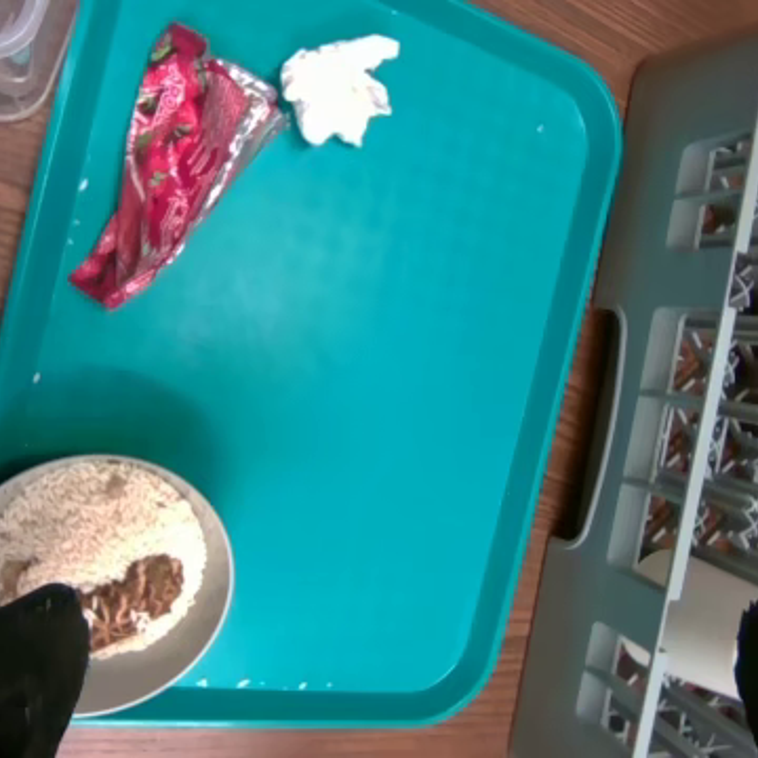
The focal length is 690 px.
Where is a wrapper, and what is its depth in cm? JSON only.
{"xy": [161, 188], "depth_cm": 31.8}
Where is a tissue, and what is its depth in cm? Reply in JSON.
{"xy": [340, 89], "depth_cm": 34.0}
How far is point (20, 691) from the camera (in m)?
0.080
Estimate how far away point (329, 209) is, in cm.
37.0
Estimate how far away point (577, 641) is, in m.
0.421
